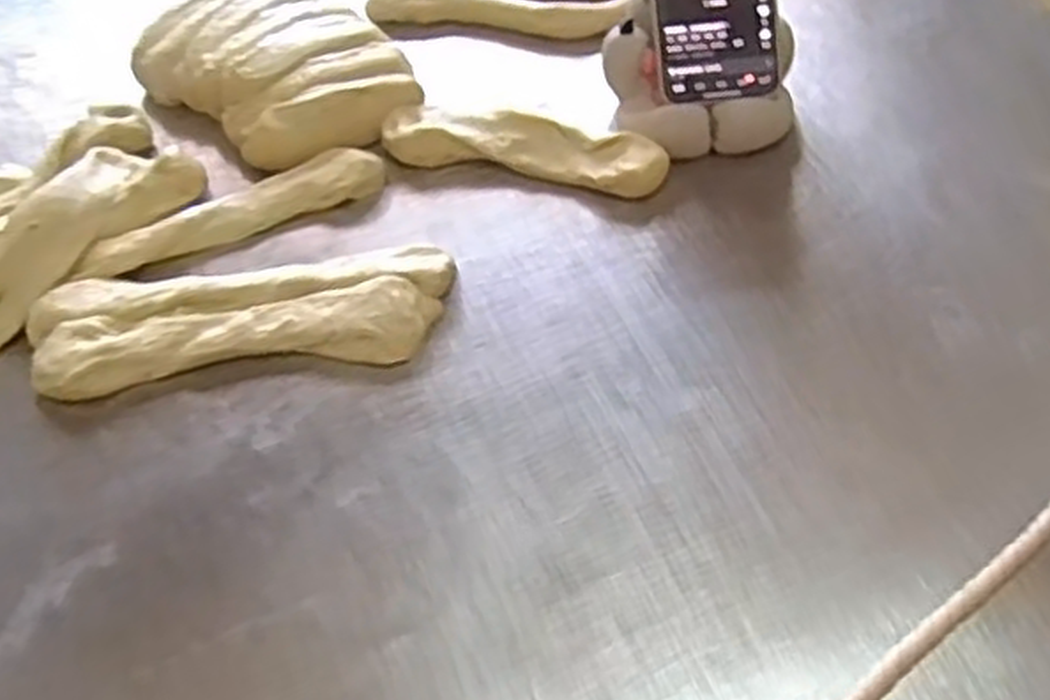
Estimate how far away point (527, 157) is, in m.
0.573
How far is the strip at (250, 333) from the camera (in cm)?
48.9
